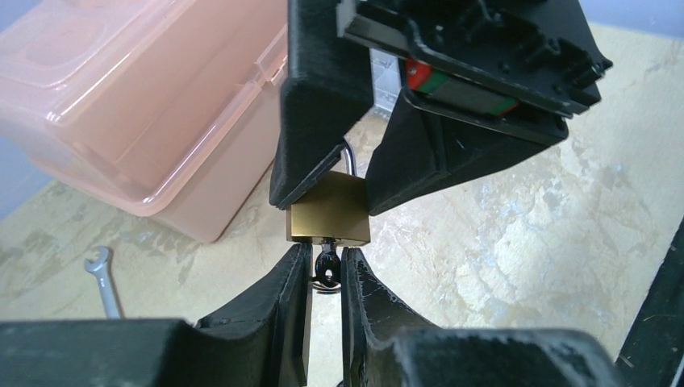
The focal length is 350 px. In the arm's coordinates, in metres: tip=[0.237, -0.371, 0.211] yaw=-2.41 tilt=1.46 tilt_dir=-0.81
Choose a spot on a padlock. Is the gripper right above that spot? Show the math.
Padlock: at (329, 216)
Where the gripper would land: (328, 253)
Error right in the image ≈ 0.005 m
Error up in the image ≈ 0.008 m
Image right, in the arm's axes = (cos(yaw), sin(yaw)) = (cos(-2.41), sin(-2.41)) = (-0.744, -0.668)
Image up, in the arm's axes = (-sin(yaw), cos(yaw)) = (0.668, -0.744)
Move = error right * image right + error up * image up = 0.005 * (-0.744, -0.668) + 0.008 * (0.668, -0.744) = (0.002, -0.009) m
New position = tip + move = (0.237, -0.371) + (0.002, -0.009) = (0.239, -0.380) m
Length of the move = sqrt(0.002^2 + (-0.009)^2) = 0.009 m
Lined up (within 0.02 m)? 0.009 < 0.02, so yes
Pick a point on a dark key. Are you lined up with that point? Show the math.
Dark key: at (328, 267)
Where the gripper would land: (328, 253)
Error right in the image ≈ 0.004 m
Error up in the image ≈ -0.013 m
Image right, in the arm's axes = (cos(yaw), sin(yaw)) = (cos(-2.41), sin(-2.41)) = (-0.744, -0.668)
Image up, in the arm's axes = (-sin(yaw), cos(yaw)) = (0.668, -0.744)
Move = error right * image right + error up * image up = 0.004 * (-0.744, -0.668) + (-0.013) * (0.668, -0.744) = (-0.012, 0.007) m
New position = tip + move = (0.237, -0.371) + (-0.012, 0.007) = (0.225, -0.364) m
Length of the move = sqrt((-0.012)^2 + 0.007^2) = 0.014 m
Lined up (within 0.02 m)? 0.014 < 0.02, so yes
